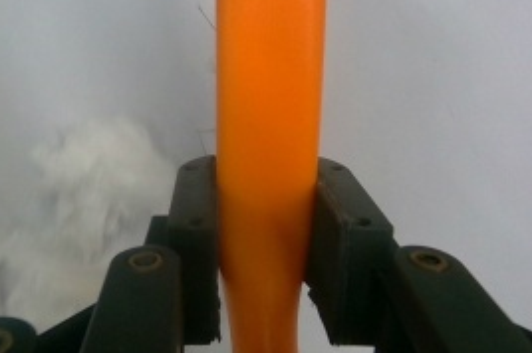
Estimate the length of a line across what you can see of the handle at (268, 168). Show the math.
Real span ≈ 2.1 cm
Endpoints: (217, 168), (316, 168)
Span in pixels = 316 - 217 = 99 px
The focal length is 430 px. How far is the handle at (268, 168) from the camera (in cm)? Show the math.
Depth = focal length × real span / span in pixels = 430 × 2.1 / 99 = 9.1 cm
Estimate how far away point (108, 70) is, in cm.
21.5
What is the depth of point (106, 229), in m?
0.197
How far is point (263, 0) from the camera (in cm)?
8.0
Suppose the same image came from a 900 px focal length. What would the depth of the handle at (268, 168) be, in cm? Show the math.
Depth = focal length × real span / span in pixels = 900 × 2.1 / 99 = 19.1 cm
